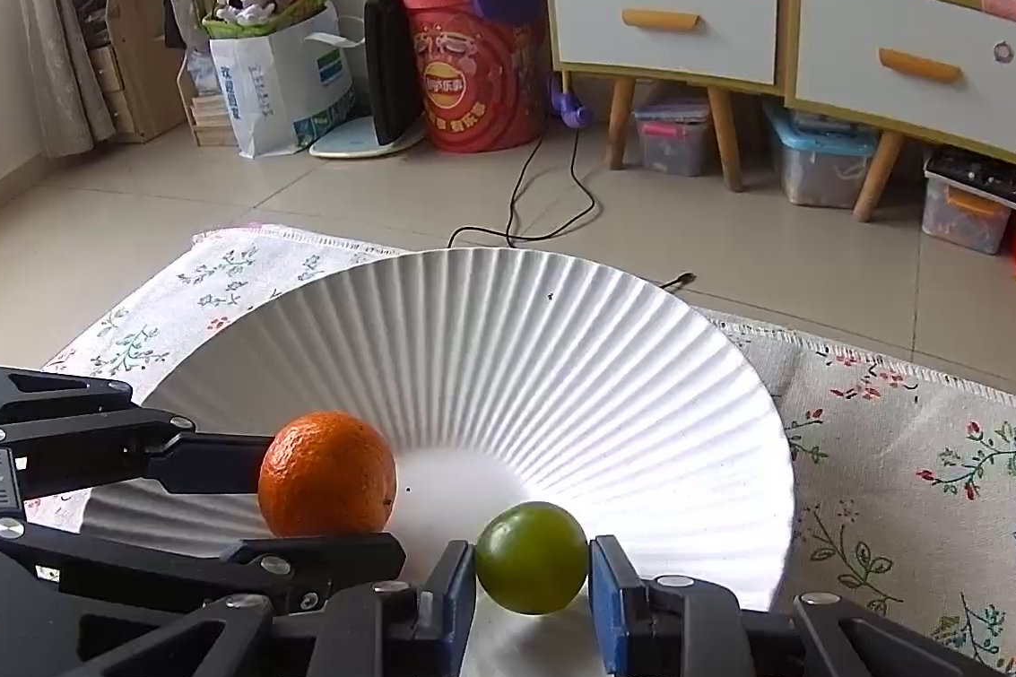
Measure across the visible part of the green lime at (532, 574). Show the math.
Actual size ≈ 2.4 cm
Edge pixels: (532, 502), (532, 614)
Size in pixels = 614 - 502 = 112 px
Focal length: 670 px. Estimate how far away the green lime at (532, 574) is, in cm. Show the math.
Depth = focal length * actual size / size in pixels = 670 * 2.4 / 112 = 14.4 cm
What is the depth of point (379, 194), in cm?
114.2
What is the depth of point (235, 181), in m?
1.310
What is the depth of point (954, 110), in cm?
71.9
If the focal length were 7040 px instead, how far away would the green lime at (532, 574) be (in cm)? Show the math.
Depth = focal length * actual size / size in pixels = 7040 * 2.4 / 112 = 150.9 cm
